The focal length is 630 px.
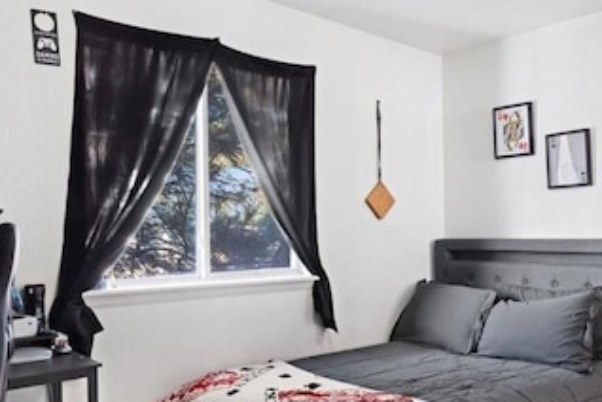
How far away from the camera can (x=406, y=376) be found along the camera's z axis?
9.18 ft

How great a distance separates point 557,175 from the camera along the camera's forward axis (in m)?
3.61

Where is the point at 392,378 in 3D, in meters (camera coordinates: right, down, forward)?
(0.42, 0.81, 2.77)

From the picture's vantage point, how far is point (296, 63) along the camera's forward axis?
3.62 meters

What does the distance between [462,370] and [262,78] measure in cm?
183

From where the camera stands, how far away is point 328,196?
145 inches

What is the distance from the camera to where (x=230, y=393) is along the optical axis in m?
2.66

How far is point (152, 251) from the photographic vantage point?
3.18 meters

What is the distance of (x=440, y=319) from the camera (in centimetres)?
356

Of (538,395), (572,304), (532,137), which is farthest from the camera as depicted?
(532,137)

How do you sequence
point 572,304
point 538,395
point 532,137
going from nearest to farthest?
point 538,395 < point 572,304 < point 532,137

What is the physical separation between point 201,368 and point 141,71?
1425 mm

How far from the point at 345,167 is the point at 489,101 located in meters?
1.11

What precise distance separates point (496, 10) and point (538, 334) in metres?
1.82

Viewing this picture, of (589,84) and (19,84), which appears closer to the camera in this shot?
(19,84)

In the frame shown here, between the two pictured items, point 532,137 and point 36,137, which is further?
point 532,137

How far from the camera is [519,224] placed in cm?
383

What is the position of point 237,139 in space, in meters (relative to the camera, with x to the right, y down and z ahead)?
(-0.31, -0.31, 3.45)

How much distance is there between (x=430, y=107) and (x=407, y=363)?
1950 millimetres

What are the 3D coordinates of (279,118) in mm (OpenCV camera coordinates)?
(-98, -434, 3491)

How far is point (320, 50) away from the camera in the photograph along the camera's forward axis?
3748mm

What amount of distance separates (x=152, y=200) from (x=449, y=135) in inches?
86.1

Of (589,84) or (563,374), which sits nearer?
(563,374)
